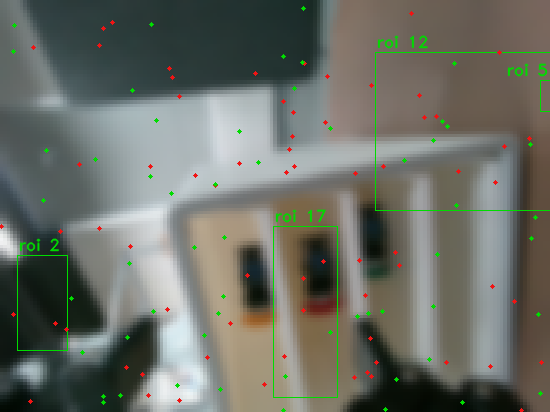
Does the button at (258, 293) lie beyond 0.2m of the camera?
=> yes
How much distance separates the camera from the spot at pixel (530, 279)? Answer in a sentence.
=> I'd estimate 0.297m.
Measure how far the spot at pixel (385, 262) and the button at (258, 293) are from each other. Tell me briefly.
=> Roughly 0.143m.
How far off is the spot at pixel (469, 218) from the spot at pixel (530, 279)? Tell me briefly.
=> Straight line: 0.072m.
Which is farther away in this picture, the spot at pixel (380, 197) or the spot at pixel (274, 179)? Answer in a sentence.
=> It's the spot at pixel (380, 197).
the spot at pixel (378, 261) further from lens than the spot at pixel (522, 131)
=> yes
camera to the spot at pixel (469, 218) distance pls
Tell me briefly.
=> Depth: 0.319m.
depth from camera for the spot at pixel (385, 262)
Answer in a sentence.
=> It's 0.364m away.
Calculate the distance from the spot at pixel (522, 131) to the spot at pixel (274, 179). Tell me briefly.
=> Roughly 0.217m.
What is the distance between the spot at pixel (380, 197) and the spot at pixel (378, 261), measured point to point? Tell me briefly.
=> 0.070m
